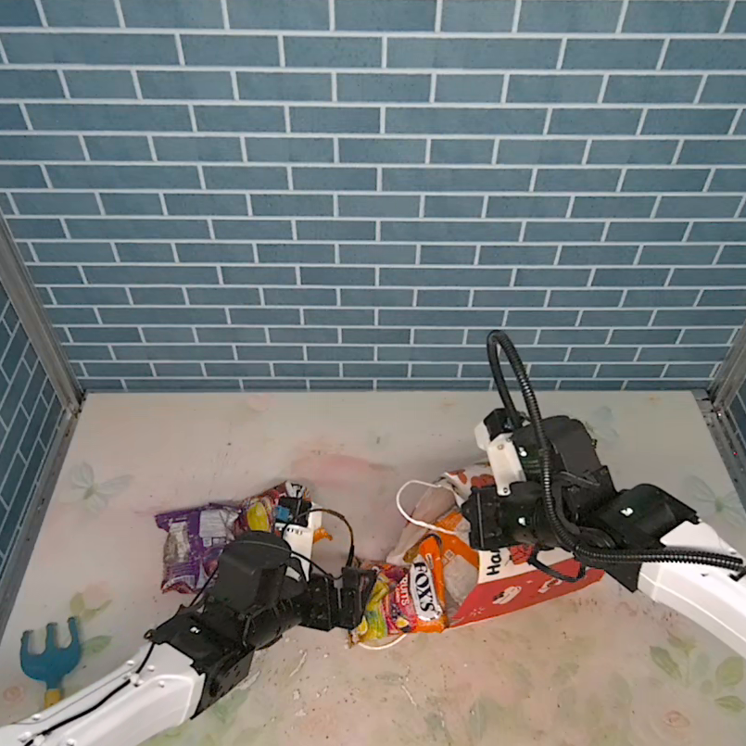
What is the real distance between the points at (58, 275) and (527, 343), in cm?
79.3
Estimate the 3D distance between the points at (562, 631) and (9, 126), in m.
1.02
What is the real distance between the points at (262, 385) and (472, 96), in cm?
61.3
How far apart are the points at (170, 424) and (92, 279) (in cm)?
27.3
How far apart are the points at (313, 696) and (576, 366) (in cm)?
74.5
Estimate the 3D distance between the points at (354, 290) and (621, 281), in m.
0.43
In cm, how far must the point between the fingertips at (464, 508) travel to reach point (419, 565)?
15.4
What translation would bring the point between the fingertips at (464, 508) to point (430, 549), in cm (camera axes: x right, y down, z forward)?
-2.9, 6.9, 14.3
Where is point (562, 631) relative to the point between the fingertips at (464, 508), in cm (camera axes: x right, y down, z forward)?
15.3, 18.2, 12.7
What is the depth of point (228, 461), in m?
1.16
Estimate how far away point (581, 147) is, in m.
0.94
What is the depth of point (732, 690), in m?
0.90
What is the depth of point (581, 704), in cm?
88.3
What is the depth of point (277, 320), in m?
1.16
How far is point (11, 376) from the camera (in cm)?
109.2
